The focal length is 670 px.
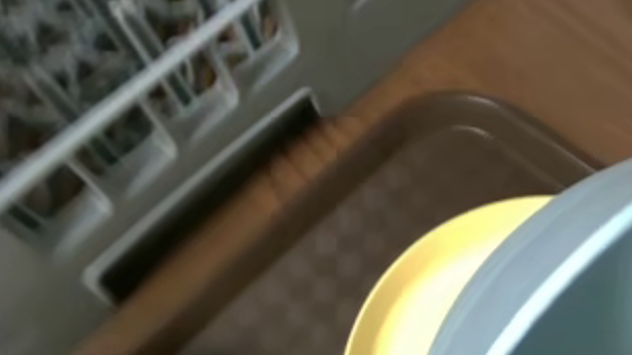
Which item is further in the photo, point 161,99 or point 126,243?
point 126,243

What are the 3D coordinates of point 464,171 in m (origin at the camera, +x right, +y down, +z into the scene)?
(0.081, -0.003, 0.353)

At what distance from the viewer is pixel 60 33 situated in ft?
1.488

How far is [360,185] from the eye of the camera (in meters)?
0.362

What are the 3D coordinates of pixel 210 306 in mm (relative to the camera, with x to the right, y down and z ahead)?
(-53, 66, 346)

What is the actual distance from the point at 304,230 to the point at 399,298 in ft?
0.226

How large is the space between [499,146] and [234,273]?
0.157 meters

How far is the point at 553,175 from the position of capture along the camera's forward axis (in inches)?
13.32

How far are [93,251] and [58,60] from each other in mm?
164

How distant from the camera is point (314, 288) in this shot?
1.108 feet

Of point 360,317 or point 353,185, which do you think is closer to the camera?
point 360,317

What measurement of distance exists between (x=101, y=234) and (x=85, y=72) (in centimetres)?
14.5

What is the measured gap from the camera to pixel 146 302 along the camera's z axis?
35.5 centimetres

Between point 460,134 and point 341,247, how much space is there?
92 mm

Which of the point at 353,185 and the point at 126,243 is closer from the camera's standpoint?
the point at 126,243

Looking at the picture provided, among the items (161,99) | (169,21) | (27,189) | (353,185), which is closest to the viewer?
(27,189)

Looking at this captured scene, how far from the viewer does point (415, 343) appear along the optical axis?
1.002 ft

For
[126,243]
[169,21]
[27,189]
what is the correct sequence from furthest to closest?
[169,21], [126,243], [27,189]

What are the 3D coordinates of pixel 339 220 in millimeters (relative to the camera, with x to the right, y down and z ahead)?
(13, 23, 354)

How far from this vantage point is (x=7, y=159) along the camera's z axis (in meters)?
0.414

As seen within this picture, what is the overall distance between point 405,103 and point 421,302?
12.4 centimetres

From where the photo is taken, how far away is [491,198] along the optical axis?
1.121 ft

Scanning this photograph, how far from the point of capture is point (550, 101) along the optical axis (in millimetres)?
367
